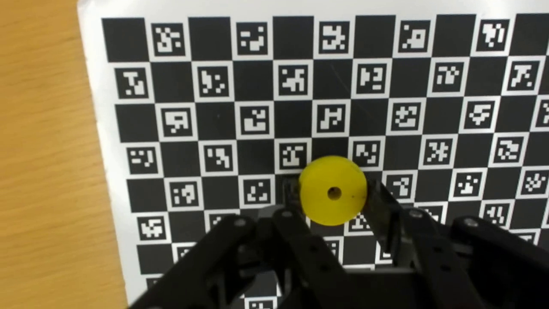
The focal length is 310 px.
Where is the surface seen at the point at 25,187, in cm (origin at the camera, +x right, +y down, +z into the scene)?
(-14.0, 1.8, 17.7)

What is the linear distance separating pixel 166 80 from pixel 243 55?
0.130 feet

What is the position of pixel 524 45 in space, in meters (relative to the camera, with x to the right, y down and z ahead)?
(0.125, -0.055, 0.158)

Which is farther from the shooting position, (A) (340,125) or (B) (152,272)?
(B) (152,272)

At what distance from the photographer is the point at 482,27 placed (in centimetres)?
15.4

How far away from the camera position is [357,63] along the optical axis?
158 mm

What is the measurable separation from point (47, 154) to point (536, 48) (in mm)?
263

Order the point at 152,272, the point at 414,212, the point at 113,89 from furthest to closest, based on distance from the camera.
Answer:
the point at 152,272, the point at 113,89, the point at 414,212

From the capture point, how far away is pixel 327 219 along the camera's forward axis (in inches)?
6.42

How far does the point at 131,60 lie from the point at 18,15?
64 mm

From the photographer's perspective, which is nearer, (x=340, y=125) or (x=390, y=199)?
(x=390, y=199)

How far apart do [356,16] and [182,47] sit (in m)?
0.08

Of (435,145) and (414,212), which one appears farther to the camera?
(435,145)

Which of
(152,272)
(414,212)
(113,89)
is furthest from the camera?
(152,272)

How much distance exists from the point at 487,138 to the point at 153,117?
0.18 metres

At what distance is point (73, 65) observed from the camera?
0.535 ft

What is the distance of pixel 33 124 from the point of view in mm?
169

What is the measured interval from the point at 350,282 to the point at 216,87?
0.11 meters

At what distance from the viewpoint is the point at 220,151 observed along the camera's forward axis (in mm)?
167

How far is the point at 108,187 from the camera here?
169mm

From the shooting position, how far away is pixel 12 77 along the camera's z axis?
16.3cm

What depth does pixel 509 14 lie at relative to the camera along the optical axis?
0.15 metres

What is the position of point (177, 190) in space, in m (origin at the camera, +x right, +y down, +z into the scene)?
(-0.054, 0.018, 0.172)
